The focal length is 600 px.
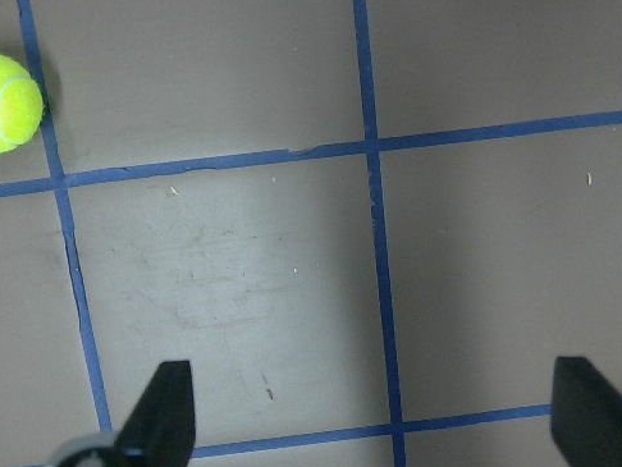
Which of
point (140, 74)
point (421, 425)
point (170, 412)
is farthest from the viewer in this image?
point (421, 425)

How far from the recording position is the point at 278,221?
1.522 feet

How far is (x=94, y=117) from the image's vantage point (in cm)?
44.6

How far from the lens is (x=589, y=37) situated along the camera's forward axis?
438 millimetres

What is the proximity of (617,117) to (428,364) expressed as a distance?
24.4 cm

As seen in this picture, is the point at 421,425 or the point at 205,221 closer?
the point at 205,221

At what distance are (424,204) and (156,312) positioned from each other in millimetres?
227

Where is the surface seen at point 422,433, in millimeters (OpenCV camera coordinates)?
(94, 168, 504)

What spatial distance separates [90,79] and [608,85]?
1.269ft

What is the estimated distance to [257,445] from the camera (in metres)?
0.503

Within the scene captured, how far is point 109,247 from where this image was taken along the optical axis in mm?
466

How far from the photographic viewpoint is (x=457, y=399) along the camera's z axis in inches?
19.60

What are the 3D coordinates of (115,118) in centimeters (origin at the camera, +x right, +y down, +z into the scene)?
(-14.4, -8.5, 44.6)

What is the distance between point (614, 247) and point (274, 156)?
0.280m

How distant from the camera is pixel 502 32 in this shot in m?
0.437

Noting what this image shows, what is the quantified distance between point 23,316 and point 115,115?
17.5 cm

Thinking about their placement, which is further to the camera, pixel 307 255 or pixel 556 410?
pixel 307 255

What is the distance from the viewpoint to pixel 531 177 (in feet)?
1.508

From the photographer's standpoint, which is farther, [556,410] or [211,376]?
[211,376]

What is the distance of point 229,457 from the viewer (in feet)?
1.659

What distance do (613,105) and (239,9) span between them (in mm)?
290

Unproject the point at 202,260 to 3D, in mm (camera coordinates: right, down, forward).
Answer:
(-84, 21, 469)

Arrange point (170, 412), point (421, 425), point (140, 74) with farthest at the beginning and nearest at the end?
point (421, 425)
point (140, 74)
point (170, 412)
